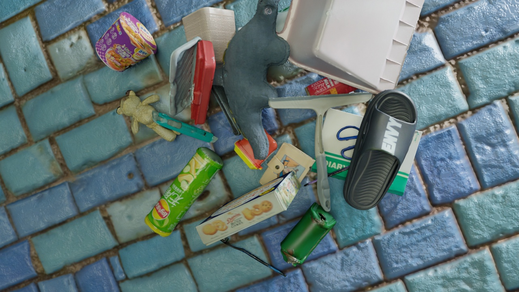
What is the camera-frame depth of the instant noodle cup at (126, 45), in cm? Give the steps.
Opposite edges: (106, 65), (145, 26)
Real size across the line of sight ~ 12.5 cm
Apparent size = sqrt((145 - 106)**2 + (65 - 26)**2) = 55 px
Focal length ~ 370 px
Depth = focal length * real size / apparent size = 370 * 12.5 / 55 = 84.1 cm
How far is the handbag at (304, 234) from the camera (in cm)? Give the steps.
Opposite edges: (325, 211), (285, 260)
Real size across the line of sight ~ 13.7 cm
Apparent size = sqrt((325 - 285)**2 + (260 - 211)**2) = 63 px
Depth = focal length * real size / apparent size = 370 * 13.7 / 63 = 80.5 cm
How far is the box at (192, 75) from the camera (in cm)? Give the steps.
Opposite edges: (208, 40), (195, 124)
Real size across the line of sight ~ 17.8 cm
Apparent size = sqrt((208 - 195)**2 + (124 - 40)**2) = 85 px
Depth = focal length * real size / apparent size = 370 * 17.8 / 85 = 77.5 cm
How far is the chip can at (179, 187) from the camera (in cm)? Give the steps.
Opposite edges: (214, 151), (153, 231)
Real size across the line of sight ~ 23.0 cm
Apparent size = sqrt((214 - 153)**2 + (231 - 151)**2) = 101 px
Depth = focal length * real size / apparent size = 370 * 23.0 / 101 = 84.3 cm
